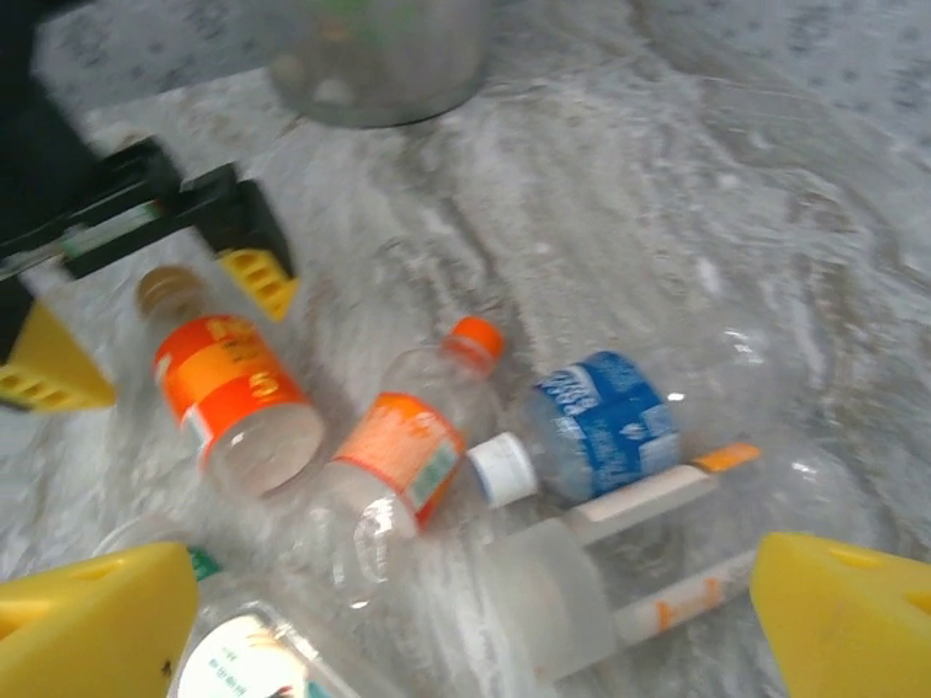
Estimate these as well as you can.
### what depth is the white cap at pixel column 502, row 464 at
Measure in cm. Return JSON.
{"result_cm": 25.5}

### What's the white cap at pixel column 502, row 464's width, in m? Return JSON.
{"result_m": 0.023}

